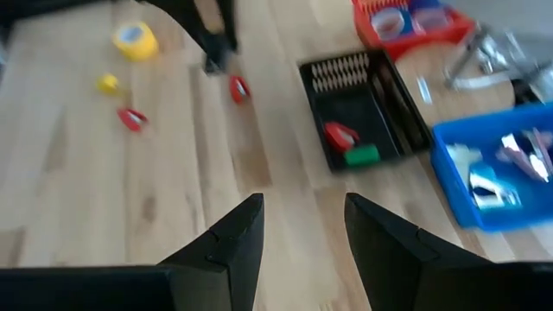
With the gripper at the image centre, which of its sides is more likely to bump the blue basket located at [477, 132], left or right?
right
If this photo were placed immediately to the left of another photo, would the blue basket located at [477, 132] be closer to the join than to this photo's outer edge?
yes
